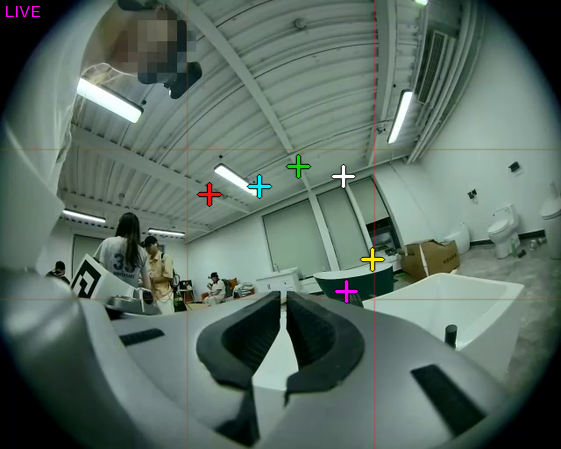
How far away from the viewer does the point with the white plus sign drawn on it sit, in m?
roughly 3.32 m
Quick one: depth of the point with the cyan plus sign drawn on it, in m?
roughly 3.13 m
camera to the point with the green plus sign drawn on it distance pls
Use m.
roughly 2.51 m
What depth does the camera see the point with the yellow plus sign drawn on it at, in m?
roughly 2.73 m
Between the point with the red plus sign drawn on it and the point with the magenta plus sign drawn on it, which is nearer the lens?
the point with the magenta plus sign drawn on it
